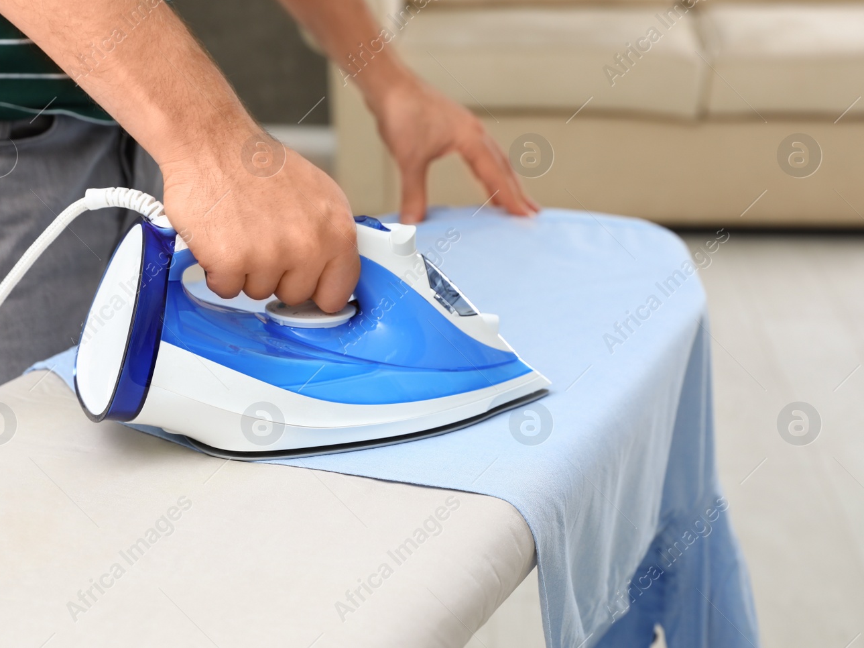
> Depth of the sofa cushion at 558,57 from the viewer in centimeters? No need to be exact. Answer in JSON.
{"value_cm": 240}
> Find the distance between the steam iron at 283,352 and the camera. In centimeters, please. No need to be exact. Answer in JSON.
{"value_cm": 85}
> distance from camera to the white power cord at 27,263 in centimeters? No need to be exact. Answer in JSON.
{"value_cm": 85}
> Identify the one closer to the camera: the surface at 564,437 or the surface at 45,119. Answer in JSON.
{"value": "surface at 564,437"}
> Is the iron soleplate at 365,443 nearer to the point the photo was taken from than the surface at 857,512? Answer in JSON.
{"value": true}
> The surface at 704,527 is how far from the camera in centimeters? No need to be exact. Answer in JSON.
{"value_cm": 111}
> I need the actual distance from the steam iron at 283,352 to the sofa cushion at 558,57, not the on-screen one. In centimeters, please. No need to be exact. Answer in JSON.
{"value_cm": 164}
